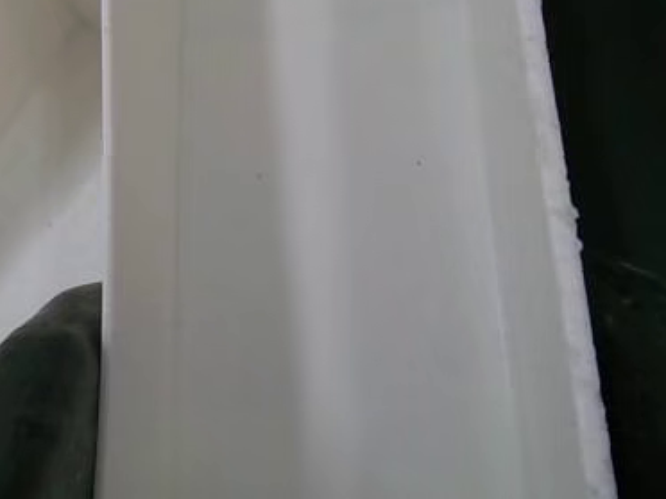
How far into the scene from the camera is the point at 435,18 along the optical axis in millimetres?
121

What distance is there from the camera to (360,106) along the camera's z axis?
0.12 meters

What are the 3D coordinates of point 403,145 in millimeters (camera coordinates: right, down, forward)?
(11, -16, 116)

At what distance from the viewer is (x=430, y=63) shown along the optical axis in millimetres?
119

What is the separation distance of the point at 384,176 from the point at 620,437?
57 mm

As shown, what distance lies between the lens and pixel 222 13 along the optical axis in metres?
0.13

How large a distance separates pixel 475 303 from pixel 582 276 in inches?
1.07

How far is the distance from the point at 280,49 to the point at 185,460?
0.07 metres

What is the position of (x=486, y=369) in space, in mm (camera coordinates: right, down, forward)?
(20, 16, 99)

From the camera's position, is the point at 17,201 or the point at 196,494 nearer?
the point at 196,494

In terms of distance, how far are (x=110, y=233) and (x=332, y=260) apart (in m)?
0.04

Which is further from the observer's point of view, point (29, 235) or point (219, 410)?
point (29, 235)

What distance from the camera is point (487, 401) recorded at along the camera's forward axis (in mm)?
97

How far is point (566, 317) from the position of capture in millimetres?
74

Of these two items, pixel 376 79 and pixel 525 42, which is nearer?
pixel 525 42

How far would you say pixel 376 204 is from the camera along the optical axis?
113 mm

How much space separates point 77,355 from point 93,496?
0.60 inches

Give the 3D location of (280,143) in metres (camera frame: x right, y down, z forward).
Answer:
(-0.009, -0.018, 0.121)

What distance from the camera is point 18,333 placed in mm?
73

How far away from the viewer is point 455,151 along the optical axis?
11.2cm
